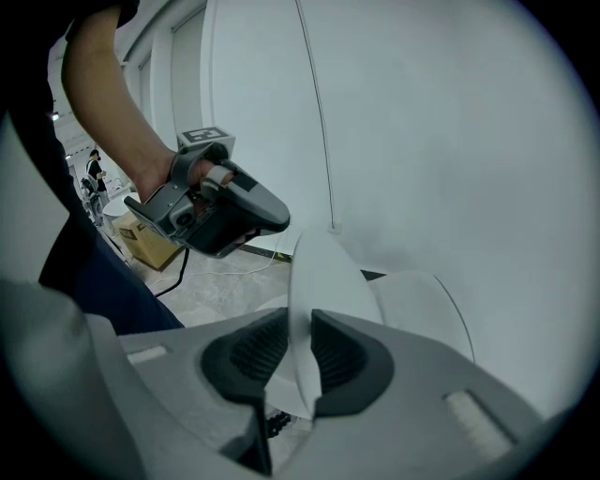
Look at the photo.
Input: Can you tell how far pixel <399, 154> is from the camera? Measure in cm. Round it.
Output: The camera is 58 centimetres from pixel <399, 154>.
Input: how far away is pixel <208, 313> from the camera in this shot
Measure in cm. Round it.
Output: Pixel <208, 313> sits about 82 centimetres away.
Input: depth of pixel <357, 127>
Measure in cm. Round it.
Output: Around 58 centimetres.
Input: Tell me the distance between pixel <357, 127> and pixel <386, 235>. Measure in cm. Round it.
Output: My estimate is 67 centimetres.
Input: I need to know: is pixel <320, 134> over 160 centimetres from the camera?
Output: no
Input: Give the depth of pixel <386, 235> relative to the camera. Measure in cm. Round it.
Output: That's 85 centimetres.
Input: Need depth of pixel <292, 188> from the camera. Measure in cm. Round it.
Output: The camera is 88 centimetres from pixel <292, 188>.
